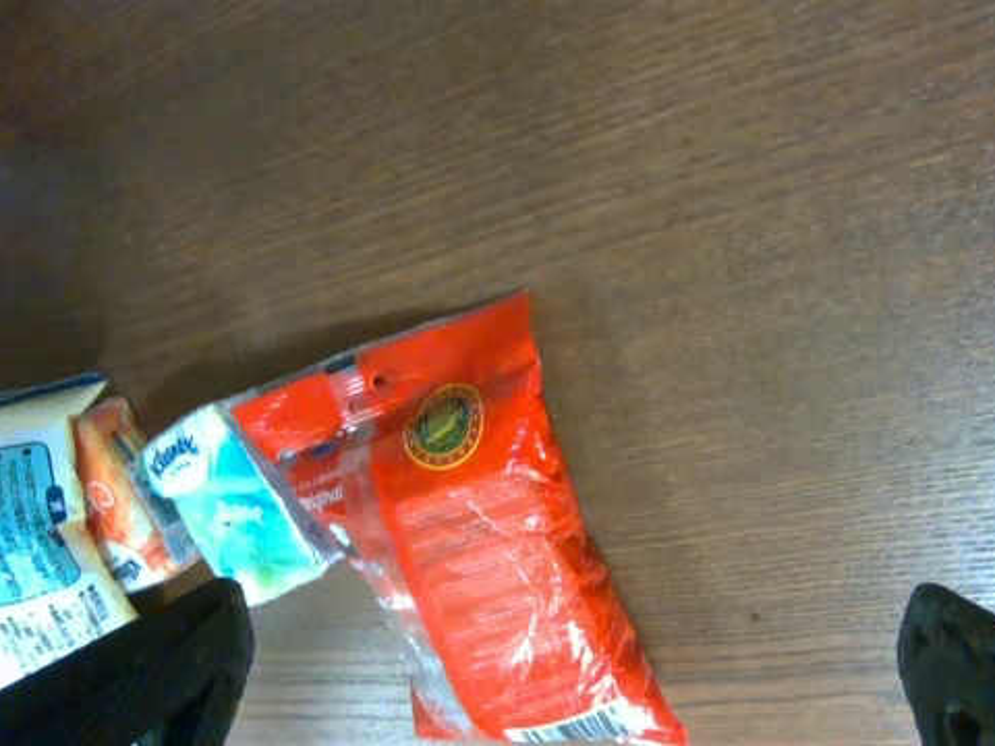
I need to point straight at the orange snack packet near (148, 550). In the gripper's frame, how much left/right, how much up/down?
In gripper coordinates, pointing the fingers straight at the orange snack packet near (148, 550) calls for a shift of 17.1 cm left and 10.5 cm down.
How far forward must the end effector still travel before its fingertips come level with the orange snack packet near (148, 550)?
14.0 cm along the approach axis.
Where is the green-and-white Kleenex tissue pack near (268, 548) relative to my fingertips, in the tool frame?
It's 10.8 cm left, 8.5 cm down and 11.7 cm forward.
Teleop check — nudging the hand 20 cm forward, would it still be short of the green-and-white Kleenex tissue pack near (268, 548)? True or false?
False.
